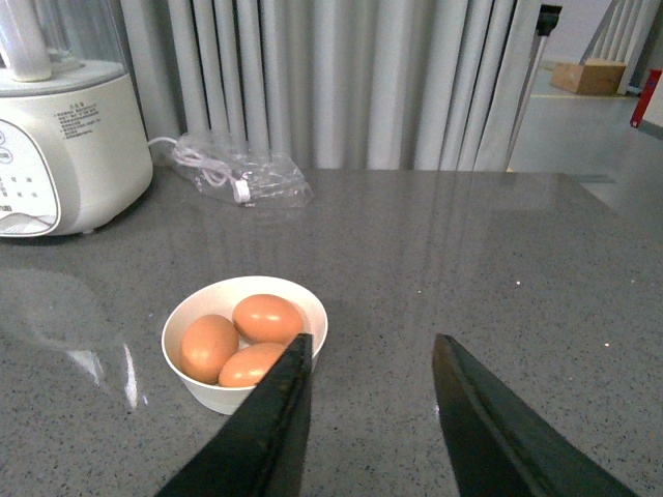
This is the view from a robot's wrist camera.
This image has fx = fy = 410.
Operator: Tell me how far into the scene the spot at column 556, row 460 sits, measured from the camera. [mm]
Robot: about 62 mm
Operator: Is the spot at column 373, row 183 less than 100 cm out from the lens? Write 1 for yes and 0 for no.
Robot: 1
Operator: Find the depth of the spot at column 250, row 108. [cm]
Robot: about 66.3 cm
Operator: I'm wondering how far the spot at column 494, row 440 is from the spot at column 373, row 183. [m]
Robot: about 0.608 m
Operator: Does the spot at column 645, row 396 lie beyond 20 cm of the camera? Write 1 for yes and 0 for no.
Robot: 1
